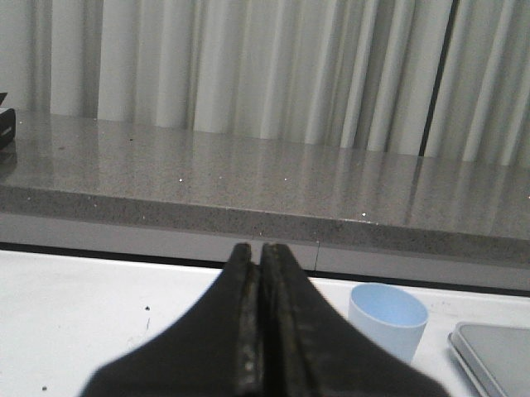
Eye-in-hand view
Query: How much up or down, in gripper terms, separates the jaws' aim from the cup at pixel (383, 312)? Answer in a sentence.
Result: Relative to where the jaws point in the wrist view, the cup at pixel (383, 312) is 21.2 centimetres down.
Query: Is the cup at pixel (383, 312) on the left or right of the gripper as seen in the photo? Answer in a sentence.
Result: To bring the tool in line with the cup at pixel (383, 312), nudge it right.
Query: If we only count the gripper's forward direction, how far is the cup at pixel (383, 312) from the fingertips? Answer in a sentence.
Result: Along the gripper's pointing direction, the cup at pixel (383, 312) lies ahead of the fingertips by 26.2 centimetres.
